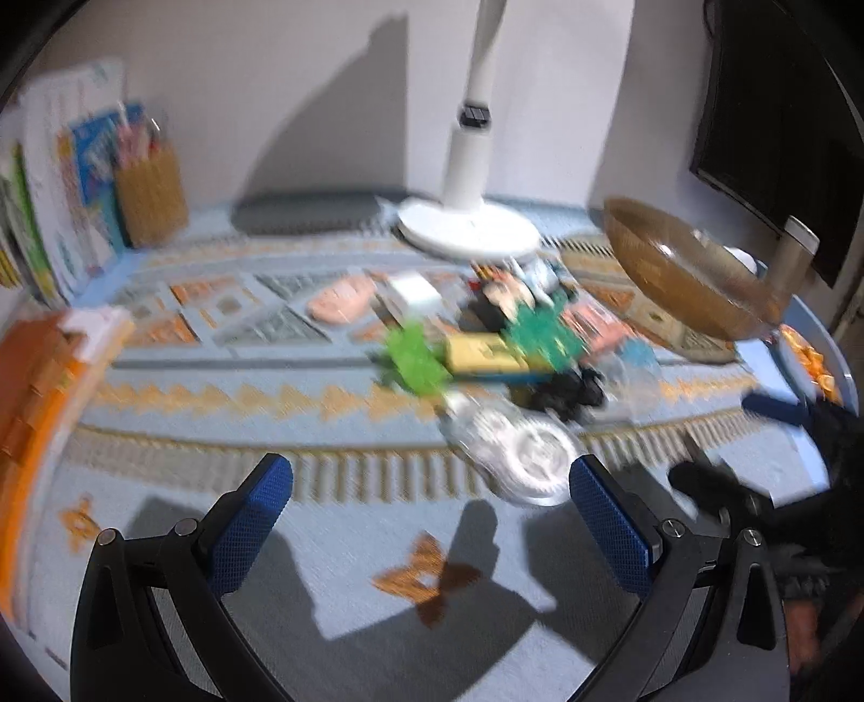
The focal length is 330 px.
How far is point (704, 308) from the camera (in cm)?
21.5
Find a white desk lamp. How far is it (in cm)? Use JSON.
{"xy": [469, 228], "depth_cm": 32.4}
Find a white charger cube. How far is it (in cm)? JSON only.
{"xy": [409, 296], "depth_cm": 21.0}
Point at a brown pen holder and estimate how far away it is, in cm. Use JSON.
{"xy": [160, 210], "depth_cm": 28.3}
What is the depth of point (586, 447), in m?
0.171
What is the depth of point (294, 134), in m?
0.326
